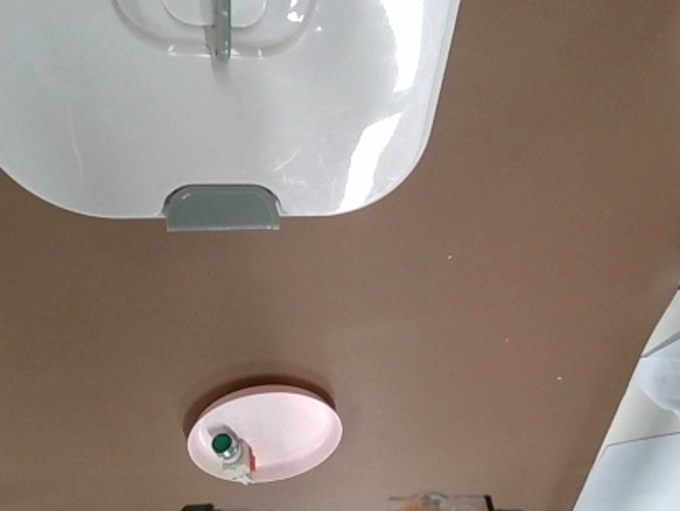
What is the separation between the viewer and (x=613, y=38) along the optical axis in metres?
0.514

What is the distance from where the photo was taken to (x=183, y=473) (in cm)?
80.9

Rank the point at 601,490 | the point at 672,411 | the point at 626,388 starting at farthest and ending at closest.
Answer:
the point at 601,490, the point at 672,411, the point at 626,388

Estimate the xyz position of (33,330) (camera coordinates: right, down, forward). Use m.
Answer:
(-0.286, 0.072, 0.617)

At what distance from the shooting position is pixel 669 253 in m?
0.689

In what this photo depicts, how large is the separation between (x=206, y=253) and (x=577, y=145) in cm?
35.0

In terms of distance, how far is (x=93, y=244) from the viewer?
566 mm

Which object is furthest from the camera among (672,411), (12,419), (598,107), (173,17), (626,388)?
(672,411)

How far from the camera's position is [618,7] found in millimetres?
499

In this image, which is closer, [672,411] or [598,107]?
[598,107]

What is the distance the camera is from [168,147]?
13.76 inches

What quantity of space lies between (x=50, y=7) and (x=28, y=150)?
0.246 ft

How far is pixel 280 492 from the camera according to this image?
87.6 centimetres

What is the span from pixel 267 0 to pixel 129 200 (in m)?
0.132

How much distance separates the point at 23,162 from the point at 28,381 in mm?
389

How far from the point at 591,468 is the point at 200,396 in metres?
0.670

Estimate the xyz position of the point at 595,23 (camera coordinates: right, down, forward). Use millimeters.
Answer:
(201, -182, 504)

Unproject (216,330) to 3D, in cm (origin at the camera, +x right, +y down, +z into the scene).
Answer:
(-12.4, 7.7, 65.3)

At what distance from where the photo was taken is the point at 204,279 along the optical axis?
2.000 feet

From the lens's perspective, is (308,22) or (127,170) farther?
(127,170)

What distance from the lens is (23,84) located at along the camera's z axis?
0.320 m

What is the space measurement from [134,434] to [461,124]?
504 millimetres

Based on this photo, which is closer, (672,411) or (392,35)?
(392,35)
